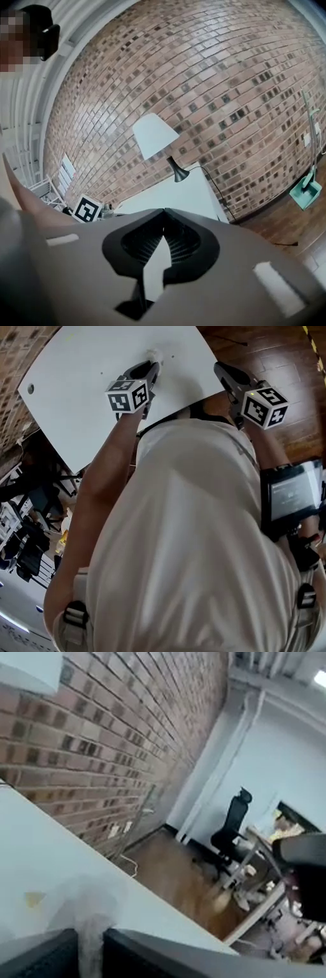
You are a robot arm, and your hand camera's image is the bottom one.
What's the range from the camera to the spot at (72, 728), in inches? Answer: 20.9 inches
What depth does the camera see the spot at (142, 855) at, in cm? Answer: 204.2 centimetres
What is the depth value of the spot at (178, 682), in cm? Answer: 110.0 centimetres
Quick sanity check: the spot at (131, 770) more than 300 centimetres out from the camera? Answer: no
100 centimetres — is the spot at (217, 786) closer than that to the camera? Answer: no
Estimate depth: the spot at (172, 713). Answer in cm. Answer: 124.1 centimetres
